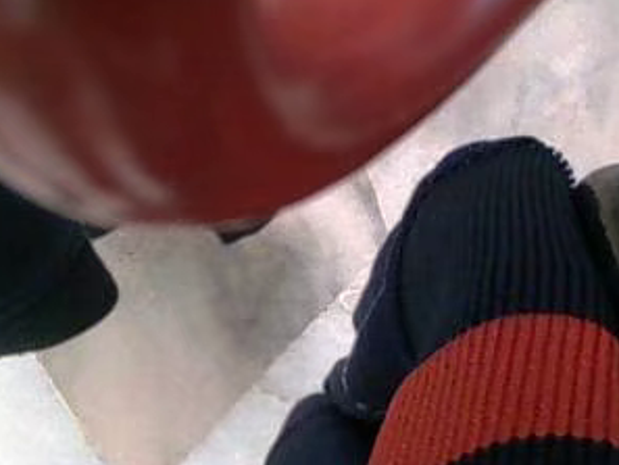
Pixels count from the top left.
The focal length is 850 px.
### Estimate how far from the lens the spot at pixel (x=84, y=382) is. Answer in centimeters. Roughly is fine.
71cm.

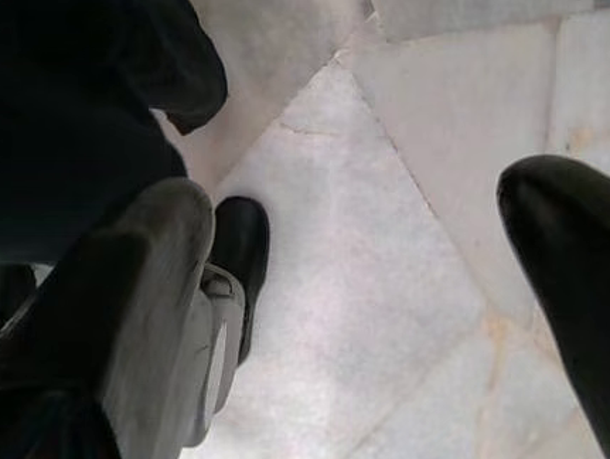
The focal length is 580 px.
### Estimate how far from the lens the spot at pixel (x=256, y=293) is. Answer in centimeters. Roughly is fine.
64cm.

